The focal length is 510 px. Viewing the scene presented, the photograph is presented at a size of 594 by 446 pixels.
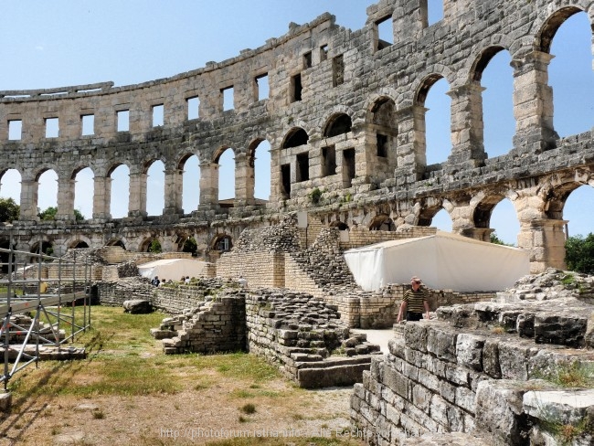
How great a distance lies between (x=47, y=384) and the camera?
283 inches

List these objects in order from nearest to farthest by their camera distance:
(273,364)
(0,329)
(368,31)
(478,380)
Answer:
(478,380) → (0,329) → (273,364) → (368,31)

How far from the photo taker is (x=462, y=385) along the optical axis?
3648 mm

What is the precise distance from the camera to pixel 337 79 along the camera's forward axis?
934 inches

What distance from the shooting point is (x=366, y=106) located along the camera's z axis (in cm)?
2141

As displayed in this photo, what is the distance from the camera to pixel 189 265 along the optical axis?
973 inches

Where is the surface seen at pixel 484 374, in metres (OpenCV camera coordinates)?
(1.27, 1.02, 3.45)

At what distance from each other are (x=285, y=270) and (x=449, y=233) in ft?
16.9

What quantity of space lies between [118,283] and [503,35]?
17968 millimetres

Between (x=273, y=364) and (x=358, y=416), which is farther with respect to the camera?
(x=273, y=364)

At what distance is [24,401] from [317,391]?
368cm

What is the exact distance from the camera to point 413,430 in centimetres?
421

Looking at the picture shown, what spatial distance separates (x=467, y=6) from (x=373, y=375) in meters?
16.4

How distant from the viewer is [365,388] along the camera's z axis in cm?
530

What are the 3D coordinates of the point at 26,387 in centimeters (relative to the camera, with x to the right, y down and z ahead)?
(-365, 223, 692)

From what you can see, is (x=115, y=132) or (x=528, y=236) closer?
(x=528, y=236)

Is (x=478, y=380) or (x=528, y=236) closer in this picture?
(x=478, y=380)

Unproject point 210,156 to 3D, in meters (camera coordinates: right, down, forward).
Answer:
(-4.80, -3.68, 28.44)

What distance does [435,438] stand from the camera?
9.93 ft

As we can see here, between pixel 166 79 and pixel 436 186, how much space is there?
65.3ft

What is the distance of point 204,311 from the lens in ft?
34.7

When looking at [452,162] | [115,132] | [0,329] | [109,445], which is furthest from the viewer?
[115,132]

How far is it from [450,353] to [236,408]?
127 inches
